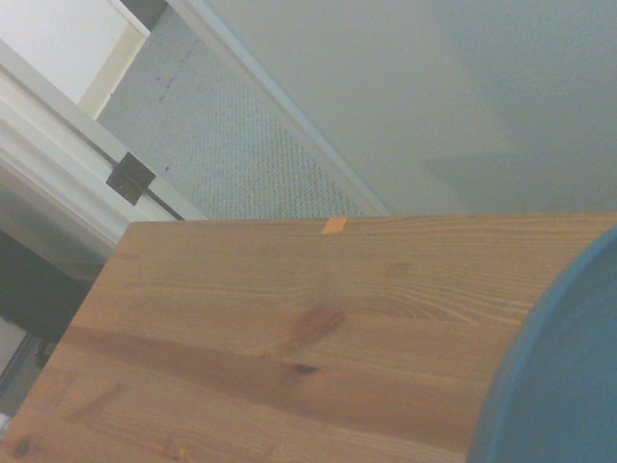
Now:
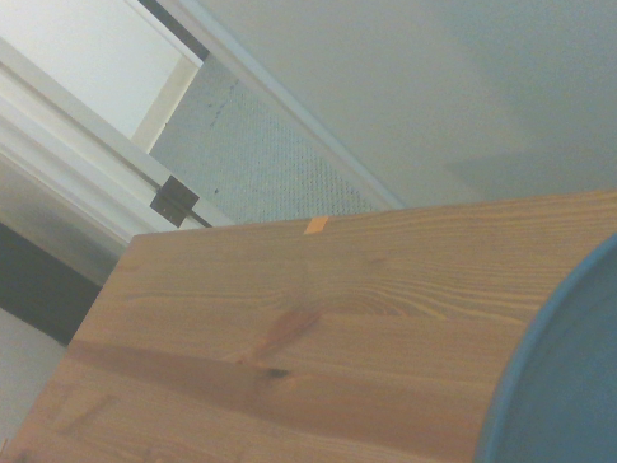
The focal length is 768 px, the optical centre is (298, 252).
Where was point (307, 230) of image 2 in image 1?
[325, 230]
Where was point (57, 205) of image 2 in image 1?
[10, 178]
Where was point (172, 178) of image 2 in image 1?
[129, 155]
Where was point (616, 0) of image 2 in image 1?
[610, 19]
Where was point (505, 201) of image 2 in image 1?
[531, 216]
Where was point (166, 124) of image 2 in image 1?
[111, 95]
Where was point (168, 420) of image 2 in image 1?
[188, 410]
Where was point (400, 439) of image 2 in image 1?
[440, 437]
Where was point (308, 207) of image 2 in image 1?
[264, 189]
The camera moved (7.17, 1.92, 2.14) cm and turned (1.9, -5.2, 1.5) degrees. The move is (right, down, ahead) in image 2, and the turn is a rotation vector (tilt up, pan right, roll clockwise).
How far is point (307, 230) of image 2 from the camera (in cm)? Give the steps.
In image 1: (325, 230)
Lens distortion: small
Without the rotation = (325, 230) rotated by (-1.9, 5.2, -1.5) degrees = (395, 254)
Shift in x = 395 − 307 = 88 px
Pixels from centre = 395 − 298 = 97 px
Depth = (focal length × move right − pixels from centre × move ahead) ÷ shift = (768 × 7.17 − 97 × 2.14) ÷ 88 = (5506.56 − 207.58) ÷ 88 = 5298.98 ÷ 88 = 60.2 cm
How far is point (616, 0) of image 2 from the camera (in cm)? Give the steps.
In image 1: (610, 19)
Lens distortion: small
Without the rotation = (610, 19) rotated by (-1.9, 5.2, -1.5) degrees = (685, 28)
Shift in x = 685 − 616 = 69 px
Pixels from centre = 685 − 298 = 387 px
Depth = (focal length × move right − pixels from centre × move ahead) ÷ shift = (768 × 7.17 − 387 × 2.14) ÷ 69 = (5506.56 − 828.18) ÷ 69 = 4678.38 ÷ 69 = 67.8 cm
